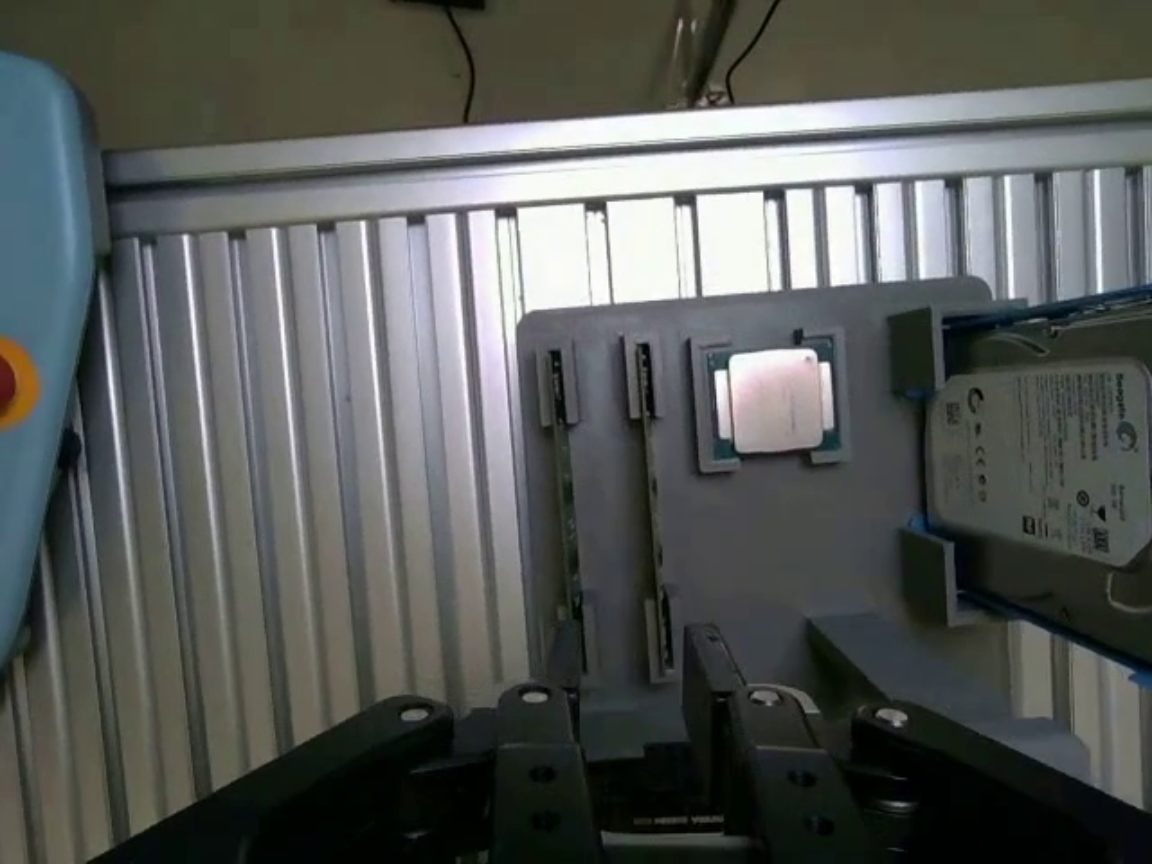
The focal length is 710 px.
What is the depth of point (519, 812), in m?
0.078
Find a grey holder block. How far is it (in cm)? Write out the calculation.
Location: (933, 598)
Endpoints: (905, 527), (957, 626)
Apparent span = √((957 - 905)² + (626 - 527)²) = 112 px
Actual span ≈ 4.6 cm
Distance = focal length × actual span / apparent span = 710 × 4.6 / 112 = 29.2 cm
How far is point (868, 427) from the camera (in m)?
0.309
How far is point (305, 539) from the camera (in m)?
0.323
